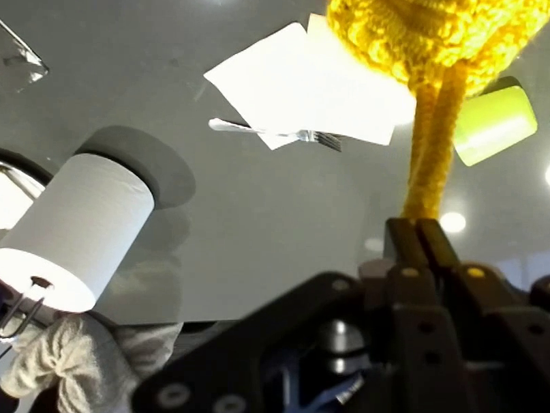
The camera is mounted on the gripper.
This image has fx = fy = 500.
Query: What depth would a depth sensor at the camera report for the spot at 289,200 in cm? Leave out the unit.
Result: 83.7
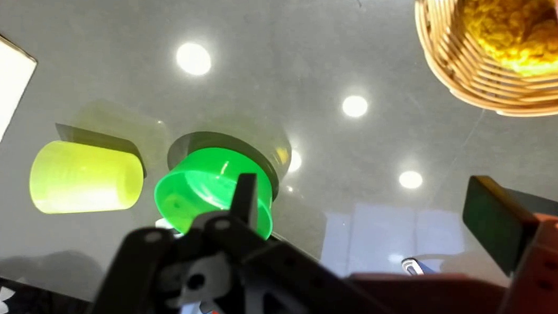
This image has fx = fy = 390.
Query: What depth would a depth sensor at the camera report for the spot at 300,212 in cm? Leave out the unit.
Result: 42.6
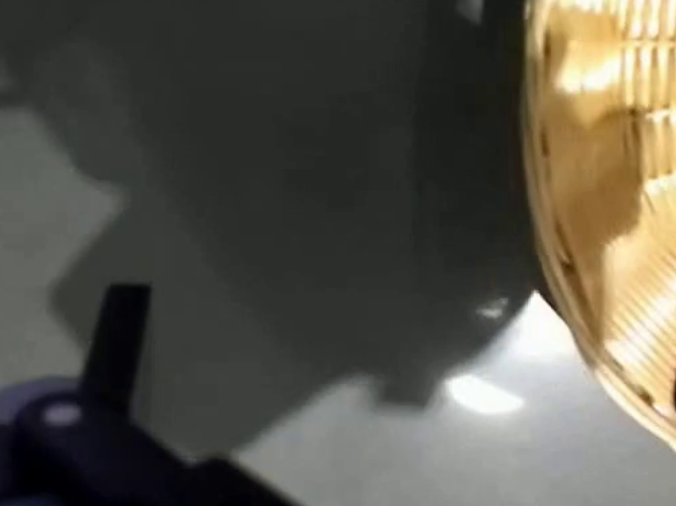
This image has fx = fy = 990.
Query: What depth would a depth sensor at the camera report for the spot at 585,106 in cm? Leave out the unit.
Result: 28.5
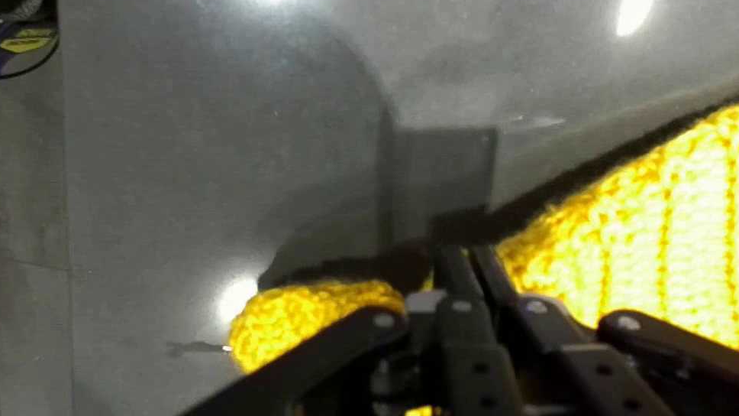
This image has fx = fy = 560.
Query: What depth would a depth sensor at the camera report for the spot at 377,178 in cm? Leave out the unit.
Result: 22.8
